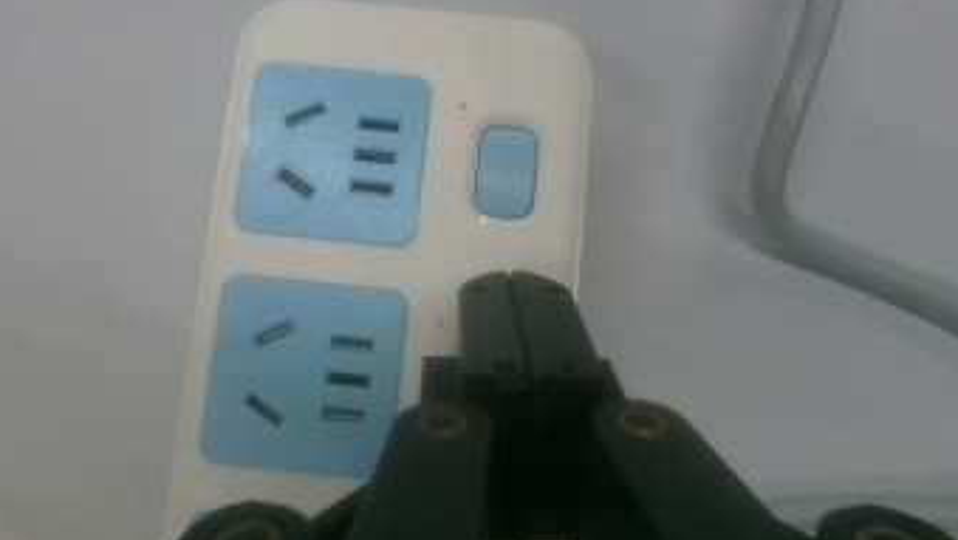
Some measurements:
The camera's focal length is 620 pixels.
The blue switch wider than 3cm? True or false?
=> False
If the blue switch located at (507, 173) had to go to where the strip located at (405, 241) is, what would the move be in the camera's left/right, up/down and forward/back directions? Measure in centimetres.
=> Left by 1.9cm, down by 1.3cm, back by 0.3cm
